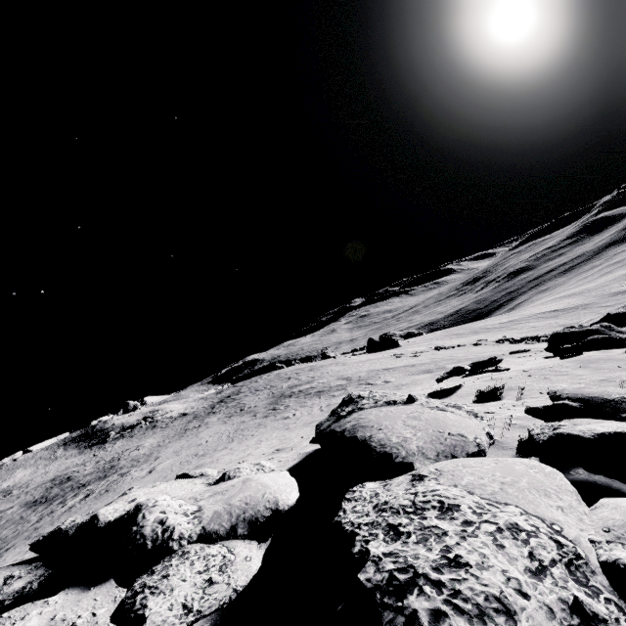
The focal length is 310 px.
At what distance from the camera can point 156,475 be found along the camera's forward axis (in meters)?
15.6

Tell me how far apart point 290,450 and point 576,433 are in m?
5.70

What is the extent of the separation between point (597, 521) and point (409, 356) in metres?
29.9

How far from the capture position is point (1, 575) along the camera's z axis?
1.96 m

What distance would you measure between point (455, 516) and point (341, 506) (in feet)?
2.33

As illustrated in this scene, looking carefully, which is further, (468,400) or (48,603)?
(468,400)

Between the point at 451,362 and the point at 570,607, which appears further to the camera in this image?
the point at 451,362

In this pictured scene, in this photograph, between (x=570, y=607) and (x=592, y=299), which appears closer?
(x=570, y=607)

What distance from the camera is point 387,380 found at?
19.4 m

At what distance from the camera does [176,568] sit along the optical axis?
1.59 m

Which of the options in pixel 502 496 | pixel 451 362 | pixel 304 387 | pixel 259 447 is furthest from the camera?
pixel 304 387

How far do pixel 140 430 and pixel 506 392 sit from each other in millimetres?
60210

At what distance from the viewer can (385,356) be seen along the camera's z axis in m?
37.2

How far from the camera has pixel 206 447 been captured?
1820 cm

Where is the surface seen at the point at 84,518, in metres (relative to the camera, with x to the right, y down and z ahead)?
(-1.68, 1.52, 2.31)

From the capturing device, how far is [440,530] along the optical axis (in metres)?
1.38

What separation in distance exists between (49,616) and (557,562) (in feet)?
12.5

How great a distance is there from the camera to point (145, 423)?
56375 mm

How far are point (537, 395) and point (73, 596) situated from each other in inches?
307

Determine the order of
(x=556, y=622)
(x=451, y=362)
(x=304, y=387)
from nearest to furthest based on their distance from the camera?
(x=556, y=622)
(x=451, y=362)
(x=304, y=387)

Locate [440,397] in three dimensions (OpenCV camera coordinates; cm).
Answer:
(332, 220, 815)

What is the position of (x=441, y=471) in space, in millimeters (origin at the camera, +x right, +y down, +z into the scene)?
(842, 1040, 2049)

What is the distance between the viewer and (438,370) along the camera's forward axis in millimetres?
18047
